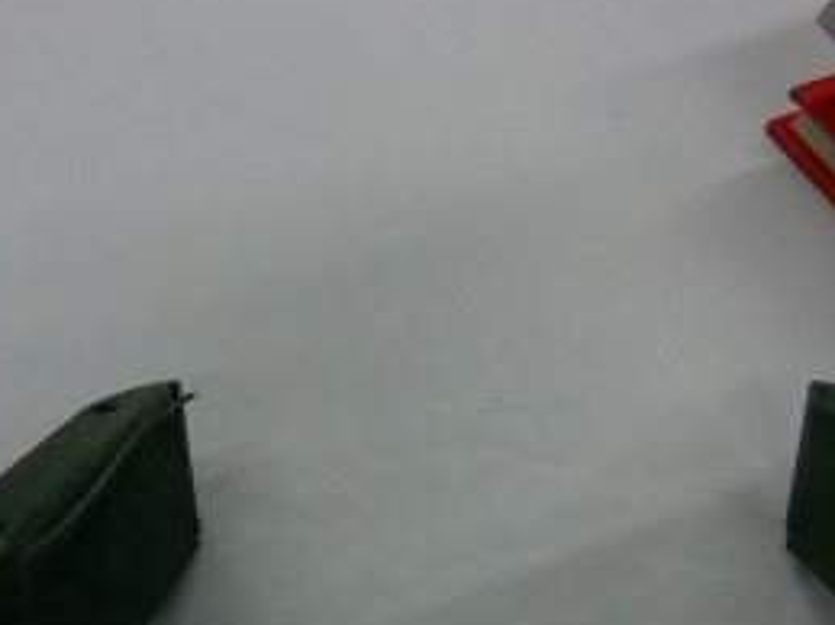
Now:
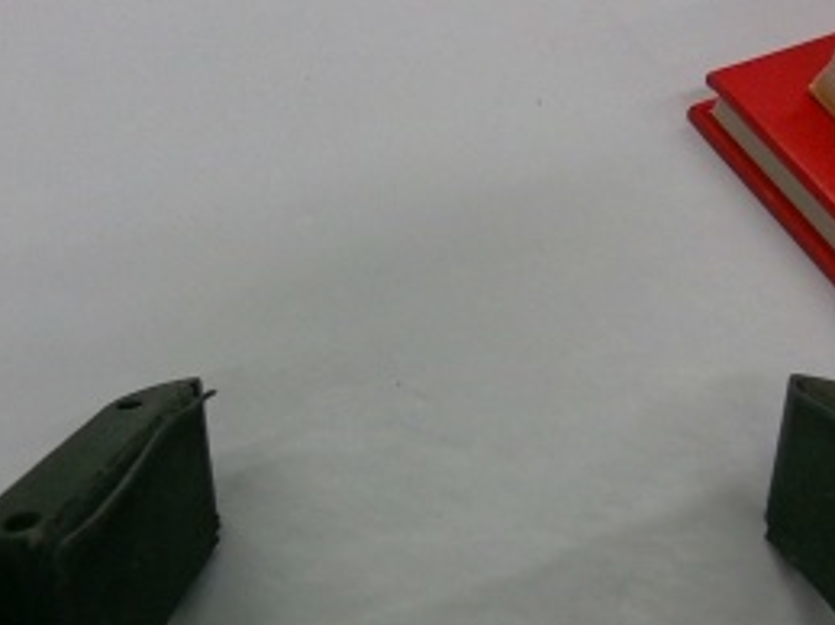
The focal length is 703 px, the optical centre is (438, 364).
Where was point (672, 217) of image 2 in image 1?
[756, 228]
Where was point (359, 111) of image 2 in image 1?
[440, 117]
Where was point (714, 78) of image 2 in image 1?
[798, 92]
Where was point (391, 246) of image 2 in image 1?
[482, 253]
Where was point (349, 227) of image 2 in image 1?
[439, 233]
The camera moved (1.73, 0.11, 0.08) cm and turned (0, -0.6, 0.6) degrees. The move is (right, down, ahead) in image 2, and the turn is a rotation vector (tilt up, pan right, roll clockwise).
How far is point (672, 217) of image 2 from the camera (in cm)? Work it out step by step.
In image 1: (756, 228)
Lens distortion: small
Without the rotation = (756, 228) rotated by (0, 0.6, -0.6) degrees = (763, 224)
Disparity in x = 763 - 672 = 91 px
Pixels from centre = 763 - 438 = 325 px
Depth = (focal length * move right - pixels from centre * move ahead) / disparity = (703 * 1.73 - 325 * 0.08) / 91 = (1216.19 - 26) / 91 = 1190.19 / 91 = 13.1 cm
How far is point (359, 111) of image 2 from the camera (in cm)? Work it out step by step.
In image 1: (440, 117)
Lens distortion: small
Without the rotation = (440, 117) rotated by (0, 0.6, -0.6) degrees = (445, 117)
Disparity in x = 445 - 359 = 86 px
Pixels from centre = 445 - 438 = 7 px
Depth = (focal length * move right - pixels from centre * move ahead) / disparity = (703 * 1.73 - 7 * 0.08) / 86 = (1216.19 - 0.56) / 86 = 1215.63 / 86 = 14.1 cm
